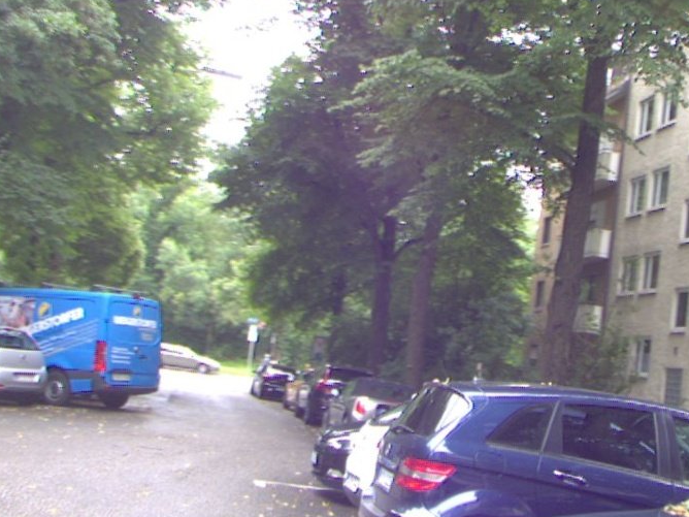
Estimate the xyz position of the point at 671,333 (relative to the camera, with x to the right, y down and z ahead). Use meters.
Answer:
(10.50, 2.34, 32.08)

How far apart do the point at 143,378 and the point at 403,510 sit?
15.2 meters

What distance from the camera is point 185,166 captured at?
41.2m

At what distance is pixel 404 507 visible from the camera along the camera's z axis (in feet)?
21.4

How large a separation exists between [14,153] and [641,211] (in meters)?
21.2

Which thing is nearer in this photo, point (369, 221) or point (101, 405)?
point (101, 405)

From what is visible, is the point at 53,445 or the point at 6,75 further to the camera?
the point at 6,75

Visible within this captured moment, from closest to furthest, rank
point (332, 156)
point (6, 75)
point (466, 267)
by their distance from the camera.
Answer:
point (6, 75)
point (332, 156)
point (466, 267)

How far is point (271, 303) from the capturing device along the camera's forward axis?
47.1 m

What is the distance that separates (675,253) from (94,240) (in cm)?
2562

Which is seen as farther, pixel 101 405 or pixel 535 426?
pixel 101 405

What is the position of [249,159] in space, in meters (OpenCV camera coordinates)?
(-3.19, -3.16, 35.32)

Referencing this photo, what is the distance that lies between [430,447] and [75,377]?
15061 mm

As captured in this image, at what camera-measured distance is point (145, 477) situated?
36.6ft

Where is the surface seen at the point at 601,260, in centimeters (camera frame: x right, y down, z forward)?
(989, 11, 3871)

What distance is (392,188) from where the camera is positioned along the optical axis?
36.4m

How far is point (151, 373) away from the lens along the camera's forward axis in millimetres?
21193

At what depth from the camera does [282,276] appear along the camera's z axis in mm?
47186

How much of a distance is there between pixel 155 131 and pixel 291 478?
29.6 metres

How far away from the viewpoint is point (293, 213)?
115ft

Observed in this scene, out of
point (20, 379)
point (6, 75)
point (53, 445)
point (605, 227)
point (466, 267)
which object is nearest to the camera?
point (53, 445)

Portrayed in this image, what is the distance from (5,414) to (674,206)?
2363cm

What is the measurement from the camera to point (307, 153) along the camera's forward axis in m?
36.3
